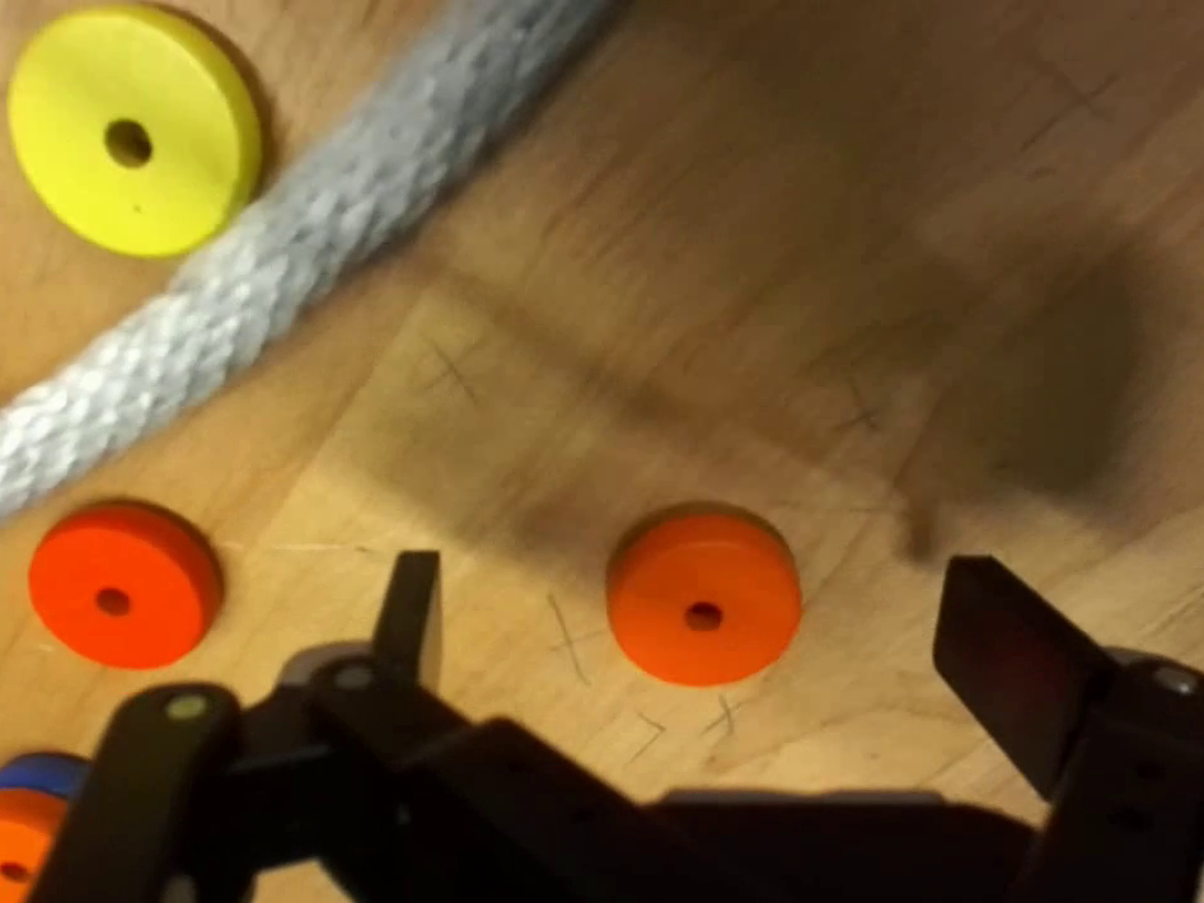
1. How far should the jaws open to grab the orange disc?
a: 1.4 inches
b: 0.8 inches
a
